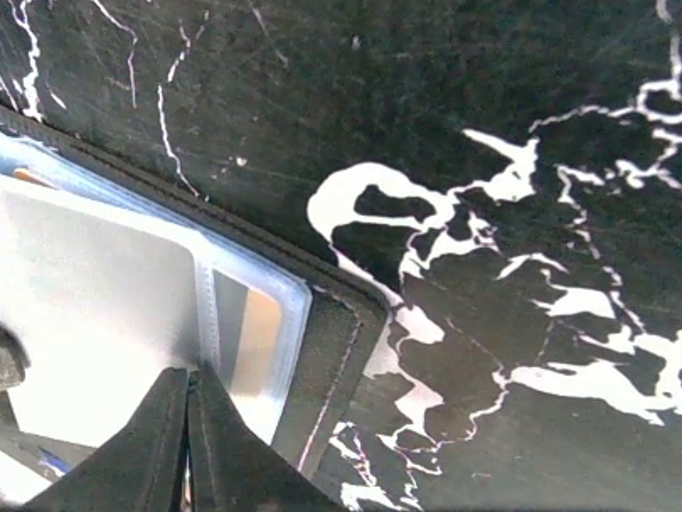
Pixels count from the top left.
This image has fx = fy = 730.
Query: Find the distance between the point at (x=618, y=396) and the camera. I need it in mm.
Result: 104 millimetres
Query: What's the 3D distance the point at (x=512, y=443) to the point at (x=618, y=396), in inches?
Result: 1.0 inches
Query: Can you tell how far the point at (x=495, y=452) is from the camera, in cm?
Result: 13.1 centimetres
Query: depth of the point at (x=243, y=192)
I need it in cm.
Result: 10.6 centimetres
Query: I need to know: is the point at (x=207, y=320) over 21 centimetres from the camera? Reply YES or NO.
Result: NO
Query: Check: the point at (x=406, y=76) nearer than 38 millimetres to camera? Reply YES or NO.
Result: NO
